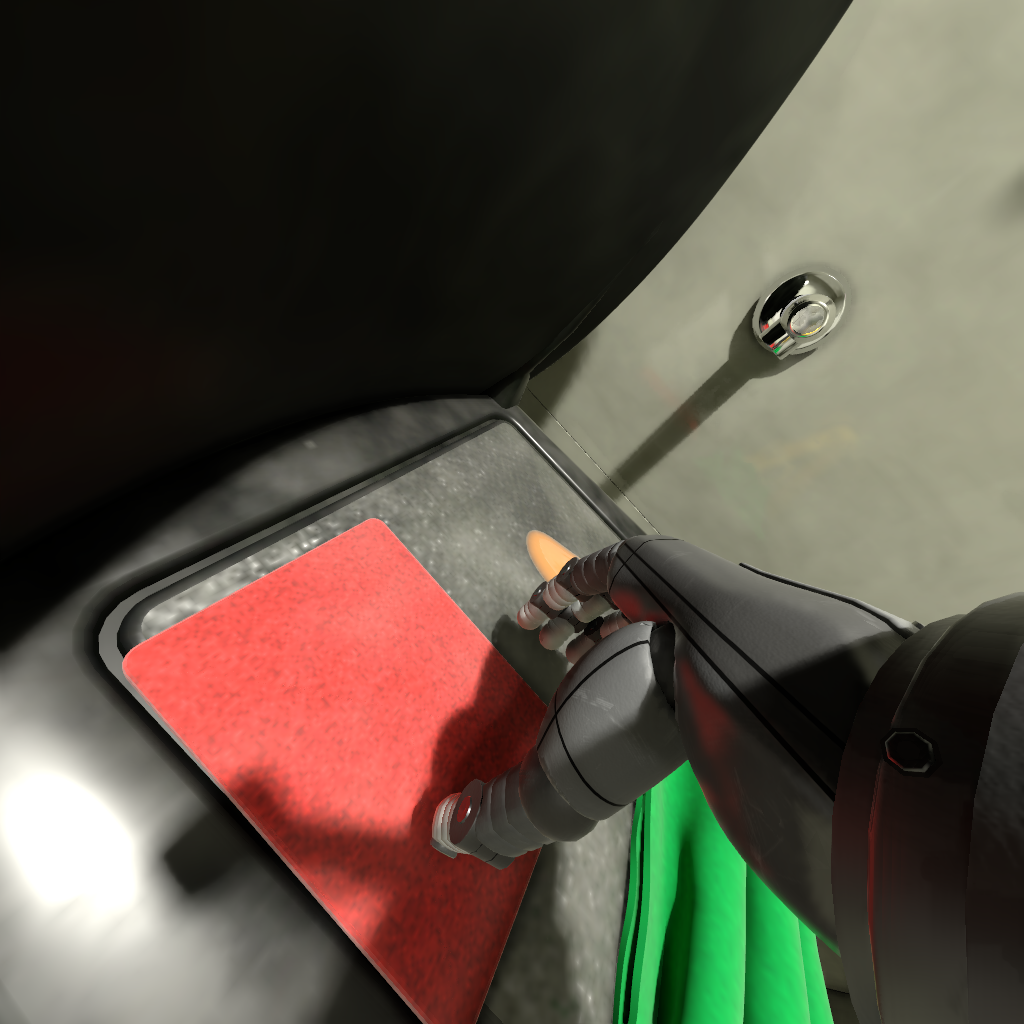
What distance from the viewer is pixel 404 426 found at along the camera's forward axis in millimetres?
242

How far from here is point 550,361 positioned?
0.32 metres

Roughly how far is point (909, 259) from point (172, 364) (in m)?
0.43

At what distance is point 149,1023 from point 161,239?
17.6cm

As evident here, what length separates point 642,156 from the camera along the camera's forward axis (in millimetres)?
195

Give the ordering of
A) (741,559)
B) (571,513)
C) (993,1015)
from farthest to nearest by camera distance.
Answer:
(741,559) > (571,513) > (993,1015)

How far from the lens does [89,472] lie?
117 millimetres

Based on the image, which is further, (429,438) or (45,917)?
(429,438)

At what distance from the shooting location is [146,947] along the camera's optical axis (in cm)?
9.0

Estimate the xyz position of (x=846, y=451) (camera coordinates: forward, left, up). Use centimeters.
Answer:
(32.4, -28.9, 5.2)

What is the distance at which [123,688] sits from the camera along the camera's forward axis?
113 mm

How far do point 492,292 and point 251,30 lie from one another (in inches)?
6.09

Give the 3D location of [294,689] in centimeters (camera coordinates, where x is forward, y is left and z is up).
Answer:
(12.7, 7.4, -6.0)

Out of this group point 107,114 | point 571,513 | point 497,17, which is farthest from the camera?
point 571,513

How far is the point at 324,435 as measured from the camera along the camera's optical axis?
0.661 feet

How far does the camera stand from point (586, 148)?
0.570 ft

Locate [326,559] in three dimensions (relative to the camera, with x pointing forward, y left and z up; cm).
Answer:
(15.7, 7.8, -2.0)

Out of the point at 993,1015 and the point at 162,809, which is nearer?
the point at 993,1015

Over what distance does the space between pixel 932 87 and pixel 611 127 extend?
0.781 ft

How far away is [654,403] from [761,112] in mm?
206

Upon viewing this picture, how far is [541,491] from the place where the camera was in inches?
11.56

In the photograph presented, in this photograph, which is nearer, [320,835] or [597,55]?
[320,835]

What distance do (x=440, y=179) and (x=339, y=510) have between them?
5.59 inches
